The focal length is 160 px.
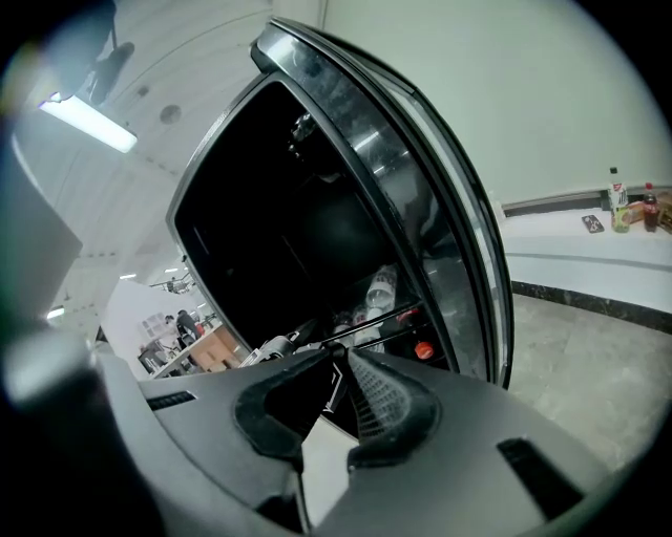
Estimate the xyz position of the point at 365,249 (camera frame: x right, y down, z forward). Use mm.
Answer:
(102, -67, 603)

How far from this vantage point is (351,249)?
616mm

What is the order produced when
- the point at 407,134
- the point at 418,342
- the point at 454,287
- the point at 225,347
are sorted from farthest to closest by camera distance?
the point at 225,347 > the point at 418,342 > the point at 454,287 > the point at 407,134

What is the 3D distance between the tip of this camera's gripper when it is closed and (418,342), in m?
0.293

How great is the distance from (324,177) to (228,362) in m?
2.681

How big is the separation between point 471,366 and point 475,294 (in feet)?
0.463

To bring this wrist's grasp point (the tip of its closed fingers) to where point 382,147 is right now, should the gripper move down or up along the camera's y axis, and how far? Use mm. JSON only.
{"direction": "up", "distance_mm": 154}

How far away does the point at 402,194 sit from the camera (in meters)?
0.129

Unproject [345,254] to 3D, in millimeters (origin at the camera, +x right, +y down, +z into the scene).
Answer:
(27, -49, 627)

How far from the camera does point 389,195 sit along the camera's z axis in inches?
5.44

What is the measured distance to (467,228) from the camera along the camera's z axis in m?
0.109

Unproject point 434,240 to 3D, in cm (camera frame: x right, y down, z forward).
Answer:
(8.6, -2.4, 13.2)

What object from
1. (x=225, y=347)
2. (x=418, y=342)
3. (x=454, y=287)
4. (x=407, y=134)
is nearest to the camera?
(x=407, y=134)

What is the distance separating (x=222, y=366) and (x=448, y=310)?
2.888 m

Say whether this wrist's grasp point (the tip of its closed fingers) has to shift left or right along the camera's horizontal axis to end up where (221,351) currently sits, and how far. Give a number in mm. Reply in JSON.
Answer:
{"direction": "left", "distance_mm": 1617}

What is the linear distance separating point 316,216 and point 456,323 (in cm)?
56.2

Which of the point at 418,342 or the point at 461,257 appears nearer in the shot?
the point at 461,257

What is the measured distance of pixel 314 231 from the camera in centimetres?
62.2

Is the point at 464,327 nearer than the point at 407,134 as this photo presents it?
No

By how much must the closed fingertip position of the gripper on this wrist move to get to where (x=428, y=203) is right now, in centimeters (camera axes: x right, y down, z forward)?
(8.1, -10.5, 1.1)

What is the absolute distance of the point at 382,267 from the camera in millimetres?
575

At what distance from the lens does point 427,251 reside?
14.2 cm

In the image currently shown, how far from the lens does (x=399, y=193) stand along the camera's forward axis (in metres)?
0.130

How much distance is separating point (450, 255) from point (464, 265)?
0.051ft

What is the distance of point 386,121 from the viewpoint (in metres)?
0.099

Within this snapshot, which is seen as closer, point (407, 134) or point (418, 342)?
point (407, 134)
